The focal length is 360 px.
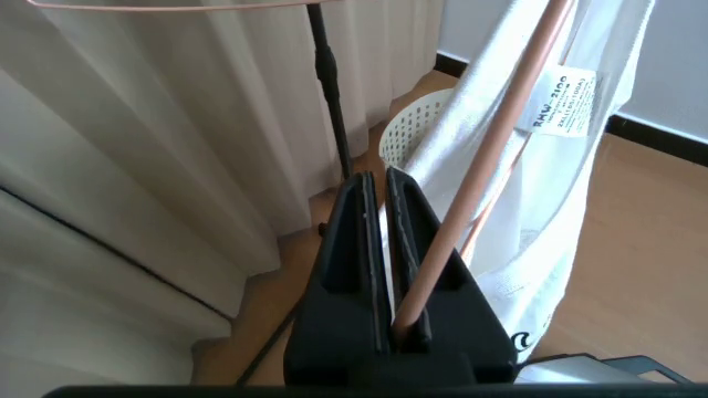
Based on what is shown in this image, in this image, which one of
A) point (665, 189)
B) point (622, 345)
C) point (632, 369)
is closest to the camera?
point (632, 369)

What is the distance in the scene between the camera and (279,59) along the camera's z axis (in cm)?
88.8

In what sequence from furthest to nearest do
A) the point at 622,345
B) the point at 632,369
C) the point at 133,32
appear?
1. the point at 622,345
2. the point at 632,369
3. the point at 133,32

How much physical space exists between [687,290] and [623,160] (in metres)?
0.509

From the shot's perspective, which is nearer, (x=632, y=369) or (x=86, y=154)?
(x=86, y=154)

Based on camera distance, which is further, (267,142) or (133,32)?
(267,142)

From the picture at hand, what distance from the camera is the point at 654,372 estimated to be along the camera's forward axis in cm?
77.3

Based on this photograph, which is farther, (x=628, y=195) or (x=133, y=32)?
(x=628, y=195)

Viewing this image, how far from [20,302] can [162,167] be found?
0.330 meters

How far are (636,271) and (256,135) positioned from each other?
1.229 m

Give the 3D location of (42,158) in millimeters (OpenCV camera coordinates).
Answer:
(-467, -62, 545)

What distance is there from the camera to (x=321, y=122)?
1.111 meters

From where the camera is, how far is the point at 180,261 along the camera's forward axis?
35.21 inches

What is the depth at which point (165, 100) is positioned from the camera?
27.71 inches

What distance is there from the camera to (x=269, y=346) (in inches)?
45.31

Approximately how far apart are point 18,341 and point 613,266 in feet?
4.978

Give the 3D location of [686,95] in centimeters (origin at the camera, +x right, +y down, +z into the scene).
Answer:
(116.4, -35.9, 123.5)

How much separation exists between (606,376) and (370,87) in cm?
104.9

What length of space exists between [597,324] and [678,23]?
95.6cm

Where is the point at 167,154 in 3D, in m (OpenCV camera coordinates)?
(-0.363, -0.090, 0.717)

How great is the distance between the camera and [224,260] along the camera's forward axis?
3.626 ft

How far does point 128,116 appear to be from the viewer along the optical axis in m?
0.607

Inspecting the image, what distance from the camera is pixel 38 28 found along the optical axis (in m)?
0.464
